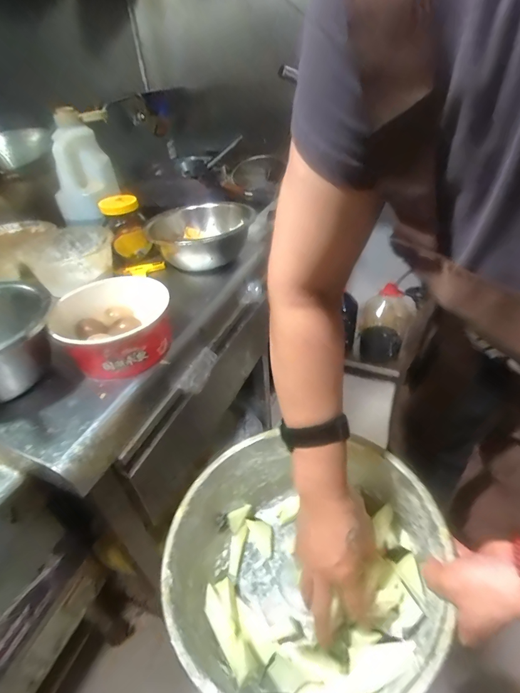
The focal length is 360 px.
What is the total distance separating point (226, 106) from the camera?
140.7 cm

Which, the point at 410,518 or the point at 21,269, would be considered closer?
the point at 410,518

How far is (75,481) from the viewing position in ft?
1.301

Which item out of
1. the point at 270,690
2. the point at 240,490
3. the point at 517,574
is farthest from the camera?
the point at 240,490

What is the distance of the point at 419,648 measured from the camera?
35.7cm

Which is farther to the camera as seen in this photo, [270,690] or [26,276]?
[26,276]

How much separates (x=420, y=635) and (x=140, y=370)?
44.2 centimetres

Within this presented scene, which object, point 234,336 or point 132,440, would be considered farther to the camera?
point 234,336

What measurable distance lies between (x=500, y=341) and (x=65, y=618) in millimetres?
737

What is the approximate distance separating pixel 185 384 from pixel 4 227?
64.3 centimetres

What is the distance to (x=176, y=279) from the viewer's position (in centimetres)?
69.6

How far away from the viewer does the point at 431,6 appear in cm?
16.6

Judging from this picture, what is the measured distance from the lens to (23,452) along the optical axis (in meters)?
0.398

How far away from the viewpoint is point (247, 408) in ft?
3.493

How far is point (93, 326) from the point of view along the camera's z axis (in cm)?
52.5

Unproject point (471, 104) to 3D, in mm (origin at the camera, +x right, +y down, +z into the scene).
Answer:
(108, -123, 183)

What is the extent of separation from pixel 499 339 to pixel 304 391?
0.543 feet

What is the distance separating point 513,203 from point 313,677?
471 mm

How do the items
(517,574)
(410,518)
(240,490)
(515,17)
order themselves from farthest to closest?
(240,490)
(410,518)
(517,574)
(515,17)

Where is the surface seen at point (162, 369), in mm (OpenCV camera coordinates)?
(-139, 33, 510)

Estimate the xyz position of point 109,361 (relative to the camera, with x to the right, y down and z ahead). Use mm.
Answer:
(-192, 20, 456)

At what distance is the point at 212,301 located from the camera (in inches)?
24.59

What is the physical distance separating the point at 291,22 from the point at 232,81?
31.3 cm
